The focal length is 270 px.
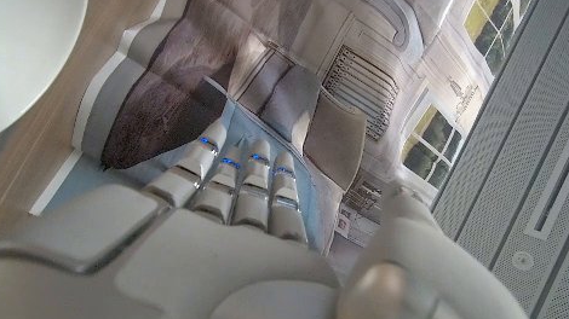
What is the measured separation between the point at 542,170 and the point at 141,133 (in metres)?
1.576

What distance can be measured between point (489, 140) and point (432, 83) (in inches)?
41.38

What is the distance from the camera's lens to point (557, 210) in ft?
3.501

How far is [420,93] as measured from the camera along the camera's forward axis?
27.40 inches

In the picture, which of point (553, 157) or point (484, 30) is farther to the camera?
point (553, 157)

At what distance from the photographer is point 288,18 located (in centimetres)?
63.2

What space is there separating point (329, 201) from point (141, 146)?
44.7cm

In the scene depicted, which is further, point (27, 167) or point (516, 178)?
point (516, 178)

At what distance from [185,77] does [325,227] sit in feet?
1.454

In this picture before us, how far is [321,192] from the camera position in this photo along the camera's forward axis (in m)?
0.685

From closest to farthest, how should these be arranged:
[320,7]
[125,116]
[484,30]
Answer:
[125,116]
[320,7]
[484,30]

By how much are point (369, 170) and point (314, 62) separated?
11.29 inches

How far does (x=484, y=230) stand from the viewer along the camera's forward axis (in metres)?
1.270

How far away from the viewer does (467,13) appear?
685 millimetres

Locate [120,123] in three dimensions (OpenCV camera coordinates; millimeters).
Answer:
(-295, -59, 492)

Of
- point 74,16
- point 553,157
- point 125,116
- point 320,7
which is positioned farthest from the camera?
point 553,157

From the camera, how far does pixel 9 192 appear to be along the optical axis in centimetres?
40.0

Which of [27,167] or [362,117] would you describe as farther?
[362,117]

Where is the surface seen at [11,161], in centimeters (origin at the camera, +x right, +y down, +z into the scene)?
(-35.8, 0.3, 36.2)

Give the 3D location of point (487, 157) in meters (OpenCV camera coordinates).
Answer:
(1.093, -0.008, 1.415)

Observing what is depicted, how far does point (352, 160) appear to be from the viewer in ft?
2.240

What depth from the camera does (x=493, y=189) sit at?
4.341 ft

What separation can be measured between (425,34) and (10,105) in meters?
0.743
